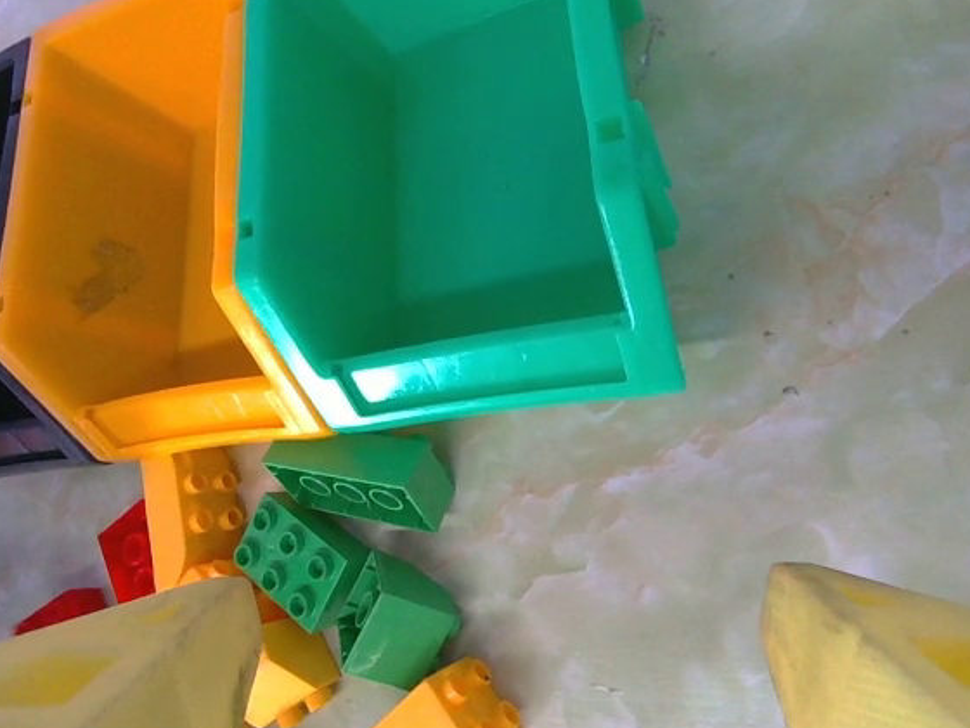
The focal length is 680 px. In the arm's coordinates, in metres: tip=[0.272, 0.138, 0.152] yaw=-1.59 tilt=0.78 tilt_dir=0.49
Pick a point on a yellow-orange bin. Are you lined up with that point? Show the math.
Yellow-orange bin: pixel (129, 269)
Where the gripper would land if lowered straight down: (697, 537)
Gap right in the image ≈ -0.225 m
Gap up in the image ≈ 0.114 m
Image right, in the arm's axes = (cos(yaw), sin(yaw)) = (cos(-1.59), sin(-1.59)) = (-0.019, -1.000)
Image up, in the arm's axes = (-sin(yaw), cos(yaw)) = (1.000, -0.019)
Move = gap right · image right + gap up · image up = -0.225 · (-0.019, -1.000) + 0.114 · (1.000, -0.019) = (0.118, 0.223) m
Goal = tip + move = (0.272, 0.138) + (0.118, 0.223) = (0.390, 0.361) m
Distance to move = √(0.118² + 0.223²) = 0.252 m
Lined up (within 0.02 m)? 0.252 ≥ 0.02, so no
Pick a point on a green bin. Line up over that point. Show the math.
Green bin: pixel (510, 377)
Where the gripper would land if lowered straight down: (697, 537)
Gap right in the image ≈ -0.045 m
Gap up in the image ≈ 0.049 m
Image right, in the arm's axes = (cos(yaw), sin(yaw)) = (cos(-1.59), sin(-1.59)) = (-0.019, -1.000)
Image up, in the arm's axes = (-sin(yaw), cos(yaw)) = (1.000, -0.019)
Move = gap right · image right + gap up · image up = -0.045 · (-0.019, -1.000) + 0.049 · (1.000, -0.019) = (0.050, 0.044) m
Goal = tip + move = (0.272, 0.138) + (0.050, 0.044) = (0.322, 0.182) m
Distance to move = √(0.050² + 0.044²) = 0.067 m
Lined up already (within 0.02 m)? 0.067 ≥ 0.02, so no
